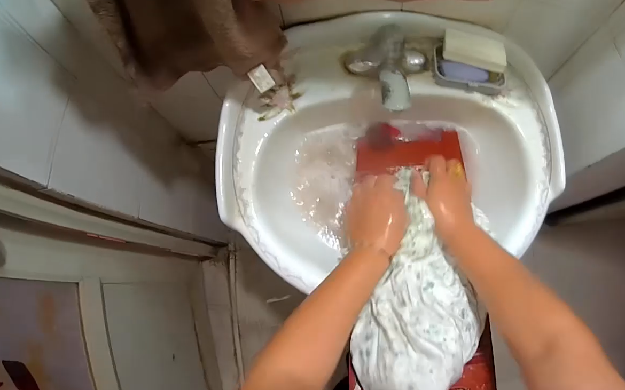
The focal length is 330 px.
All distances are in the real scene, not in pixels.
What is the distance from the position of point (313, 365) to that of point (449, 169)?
322mm

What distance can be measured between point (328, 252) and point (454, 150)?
28.7 cm

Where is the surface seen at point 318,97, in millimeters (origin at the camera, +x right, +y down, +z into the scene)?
(5, -164, 538)

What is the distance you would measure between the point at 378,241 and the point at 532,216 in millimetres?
268

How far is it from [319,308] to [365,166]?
289 millimetres

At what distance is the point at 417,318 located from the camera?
0.348 meters

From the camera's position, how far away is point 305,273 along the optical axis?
475 mm

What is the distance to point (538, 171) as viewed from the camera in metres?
0.444

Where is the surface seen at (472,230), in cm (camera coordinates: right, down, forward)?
(19.7, 4.4, 37.3)

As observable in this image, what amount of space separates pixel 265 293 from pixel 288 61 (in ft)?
3.133

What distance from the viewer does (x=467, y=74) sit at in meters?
0.475

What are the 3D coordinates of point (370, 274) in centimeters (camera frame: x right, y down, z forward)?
(6.9, 9.6, 38.5)

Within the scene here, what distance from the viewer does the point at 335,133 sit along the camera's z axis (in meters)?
0.596

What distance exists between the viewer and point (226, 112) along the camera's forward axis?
49.7cm

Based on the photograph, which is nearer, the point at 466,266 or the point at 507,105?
the point at 466,266

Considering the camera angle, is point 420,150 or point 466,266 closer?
point 466,266

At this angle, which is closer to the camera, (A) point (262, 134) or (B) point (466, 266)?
(B) point (466, 266)

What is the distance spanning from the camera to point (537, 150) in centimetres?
45.1

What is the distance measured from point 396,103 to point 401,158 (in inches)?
5.39

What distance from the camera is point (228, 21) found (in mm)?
345

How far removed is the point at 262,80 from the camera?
46.3 centimetres
